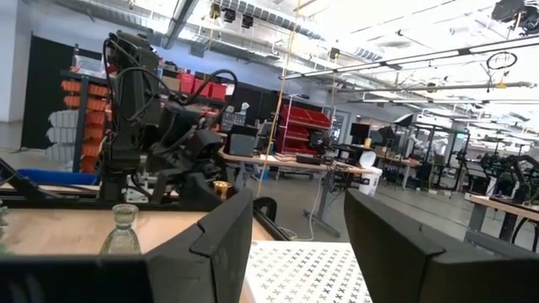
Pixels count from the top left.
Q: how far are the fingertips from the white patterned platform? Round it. The fingertips are 19 cm from the white patterned platform.
